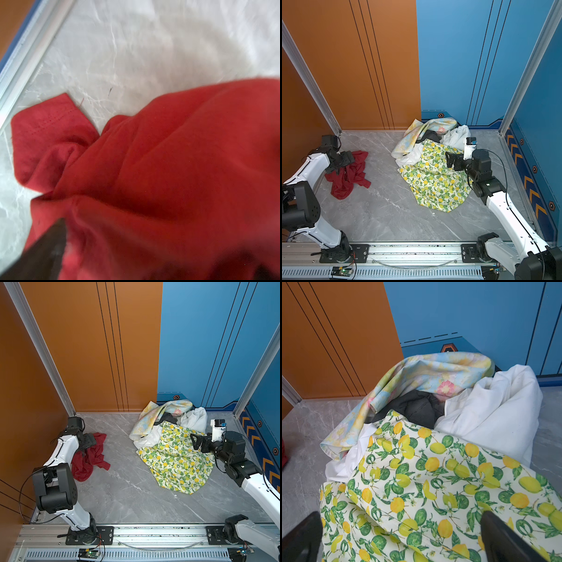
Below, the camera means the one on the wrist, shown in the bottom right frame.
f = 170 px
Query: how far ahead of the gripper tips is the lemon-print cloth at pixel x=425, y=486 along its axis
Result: 134 mm
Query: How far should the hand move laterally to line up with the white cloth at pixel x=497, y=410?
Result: 166 mm right
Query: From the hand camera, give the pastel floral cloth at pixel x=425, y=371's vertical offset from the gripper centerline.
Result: 12 mm up
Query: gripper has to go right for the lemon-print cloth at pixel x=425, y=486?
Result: yes
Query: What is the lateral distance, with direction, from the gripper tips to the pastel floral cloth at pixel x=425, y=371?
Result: 66 mm right
